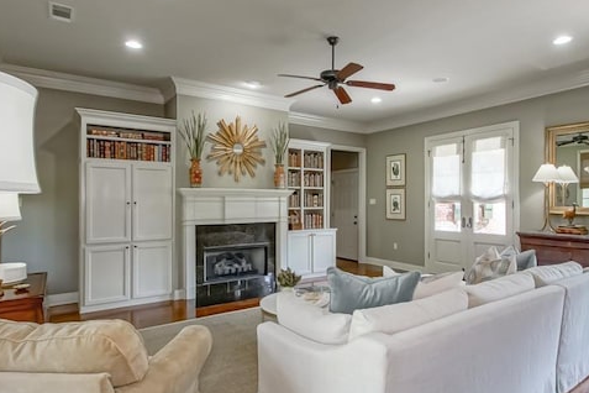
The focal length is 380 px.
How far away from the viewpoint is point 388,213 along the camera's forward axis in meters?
7.12

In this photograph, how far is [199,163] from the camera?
5.00 meters

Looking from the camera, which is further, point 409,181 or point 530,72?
point 409,181

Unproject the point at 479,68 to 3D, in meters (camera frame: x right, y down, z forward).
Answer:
(2.14, -1.48, 4.25)

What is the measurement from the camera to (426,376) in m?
1.51

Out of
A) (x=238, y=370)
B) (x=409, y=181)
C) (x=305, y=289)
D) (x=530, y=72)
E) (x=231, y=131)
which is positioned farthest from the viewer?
(x=409, y=181)

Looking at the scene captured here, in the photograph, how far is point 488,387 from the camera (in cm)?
178

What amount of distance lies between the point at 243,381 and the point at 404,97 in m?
4.38

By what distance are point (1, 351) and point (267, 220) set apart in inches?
166

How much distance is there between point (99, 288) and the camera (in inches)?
180

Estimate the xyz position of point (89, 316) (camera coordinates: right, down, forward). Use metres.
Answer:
(-2.21, 1.31, 4.35)

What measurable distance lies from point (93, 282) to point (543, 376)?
14.6ft

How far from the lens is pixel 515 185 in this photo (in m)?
5.05

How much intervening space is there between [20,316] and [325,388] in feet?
7.26

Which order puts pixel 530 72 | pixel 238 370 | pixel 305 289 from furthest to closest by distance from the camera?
pixel 530 72 → pixel 305 289 → pixel 238 370

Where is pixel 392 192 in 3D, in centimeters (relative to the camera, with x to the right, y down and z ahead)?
(184, -8, 703)

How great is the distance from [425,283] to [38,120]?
4845 mm

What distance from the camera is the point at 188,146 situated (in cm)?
501

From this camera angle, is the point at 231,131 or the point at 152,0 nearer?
the point at 152,0

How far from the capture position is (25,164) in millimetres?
1113

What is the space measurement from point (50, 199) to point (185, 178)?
160 centimetres

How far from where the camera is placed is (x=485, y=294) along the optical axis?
1.98 m

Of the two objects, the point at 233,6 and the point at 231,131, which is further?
the point at 231,131
